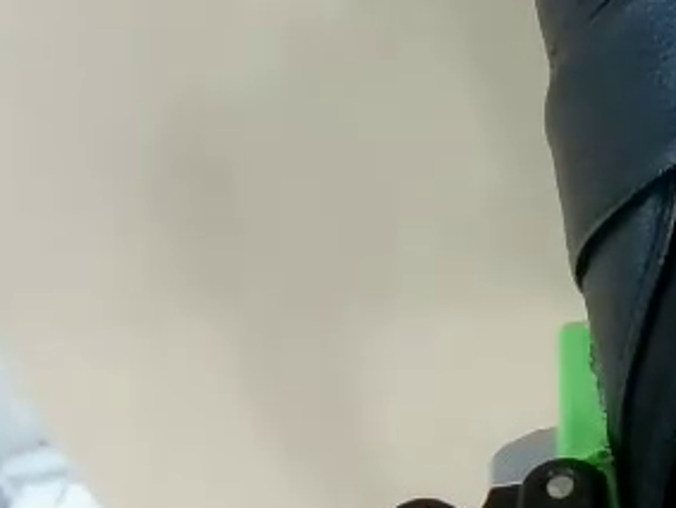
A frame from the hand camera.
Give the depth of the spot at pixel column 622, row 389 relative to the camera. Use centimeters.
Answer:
9.6 cm
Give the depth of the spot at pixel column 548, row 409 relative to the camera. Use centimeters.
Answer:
41.4 cm
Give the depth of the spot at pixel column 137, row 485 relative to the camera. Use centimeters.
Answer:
49.5 cm
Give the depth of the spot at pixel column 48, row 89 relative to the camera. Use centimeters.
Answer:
37.8 cm
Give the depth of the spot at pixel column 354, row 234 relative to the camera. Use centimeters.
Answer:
38.5 cm
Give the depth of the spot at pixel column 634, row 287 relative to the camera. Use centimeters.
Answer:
9.1 cm
